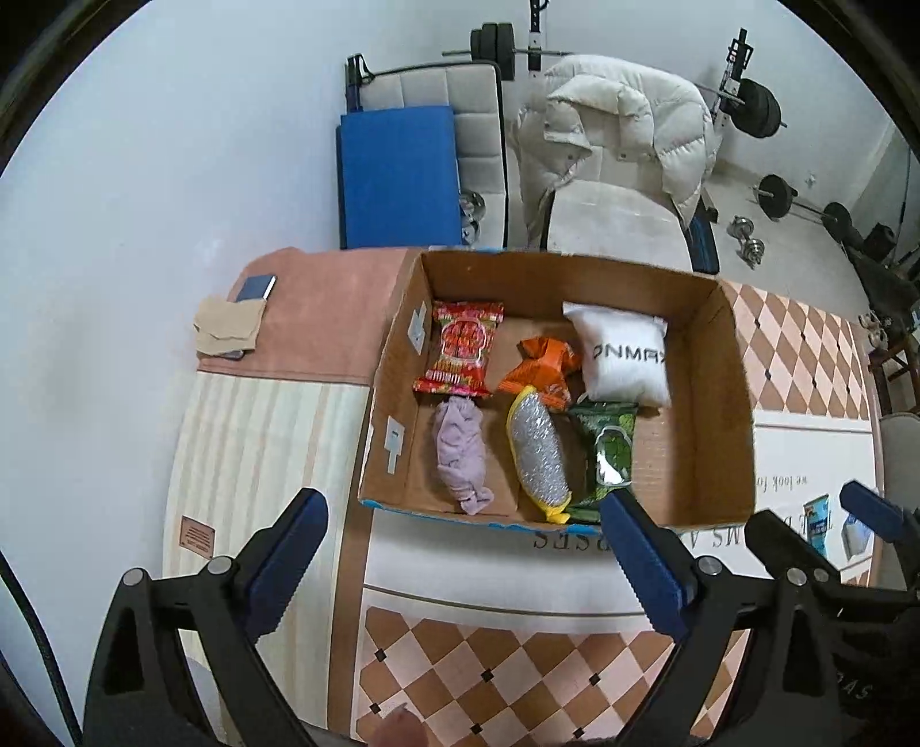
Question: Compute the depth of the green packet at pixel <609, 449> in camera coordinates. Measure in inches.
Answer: 11.9 in.

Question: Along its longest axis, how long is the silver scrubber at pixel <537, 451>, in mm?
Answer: 124 mm.

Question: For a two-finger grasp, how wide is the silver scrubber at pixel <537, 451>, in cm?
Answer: 4.6 cm.

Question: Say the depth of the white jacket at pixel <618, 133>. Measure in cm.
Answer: 73.1 cm.

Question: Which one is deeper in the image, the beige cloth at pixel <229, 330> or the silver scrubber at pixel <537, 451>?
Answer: The beige cloth.

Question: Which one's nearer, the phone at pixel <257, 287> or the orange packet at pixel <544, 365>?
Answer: The orange packet.

